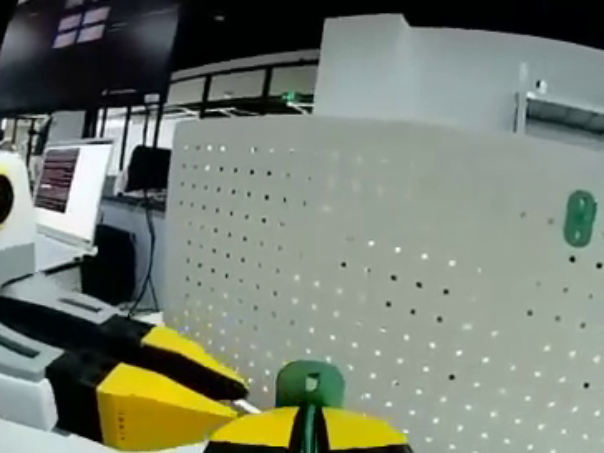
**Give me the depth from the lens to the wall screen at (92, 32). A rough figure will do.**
56cm

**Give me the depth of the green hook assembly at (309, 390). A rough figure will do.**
11cm

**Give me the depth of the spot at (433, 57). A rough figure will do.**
238cm

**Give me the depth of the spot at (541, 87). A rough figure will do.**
164cm

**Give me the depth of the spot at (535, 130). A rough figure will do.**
200cm

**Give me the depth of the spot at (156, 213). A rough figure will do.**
243cm

